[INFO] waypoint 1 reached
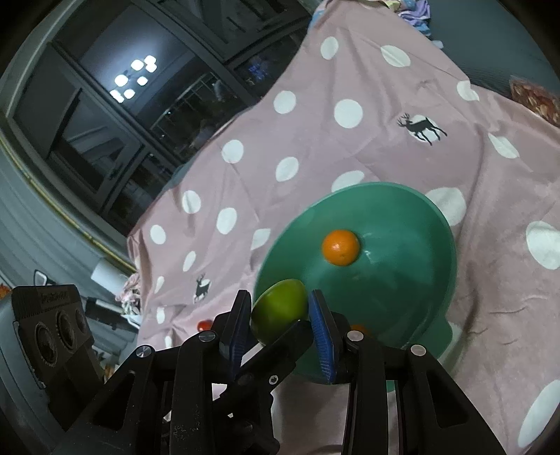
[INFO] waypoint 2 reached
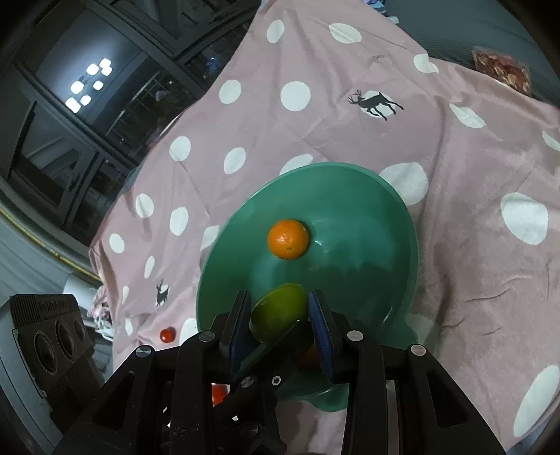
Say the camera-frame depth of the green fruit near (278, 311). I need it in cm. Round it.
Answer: approximately 11 cm
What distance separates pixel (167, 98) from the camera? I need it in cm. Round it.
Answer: approximately 89 cm
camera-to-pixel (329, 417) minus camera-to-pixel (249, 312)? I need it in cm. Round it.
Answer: approximately 3 cm
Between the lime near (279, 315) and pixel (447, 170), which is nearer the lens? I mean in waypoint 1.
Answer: the lime near (279, 315)
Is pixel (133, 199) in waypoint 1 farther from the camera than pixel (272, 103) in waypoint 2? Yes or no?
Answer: yes
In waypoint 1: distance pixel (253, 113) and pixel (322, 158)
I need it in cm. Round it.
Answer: approximately 26 cm
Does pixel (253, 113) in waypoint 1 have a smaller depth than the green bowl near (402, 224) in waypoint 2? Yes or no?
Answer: no
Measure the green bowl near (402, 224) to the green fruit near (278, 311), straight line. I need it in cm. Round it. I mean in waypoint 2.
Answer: approximately 10 cm
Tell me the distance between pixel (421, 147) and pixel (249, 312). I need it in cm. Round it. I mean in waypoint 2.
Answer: approximately 29 cm
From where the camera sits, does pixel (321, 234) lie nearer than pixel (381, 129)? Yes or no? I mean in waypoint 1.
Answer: yes
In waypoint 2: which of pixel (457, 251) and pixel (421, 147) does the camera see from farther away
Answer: pixel (421, 147)
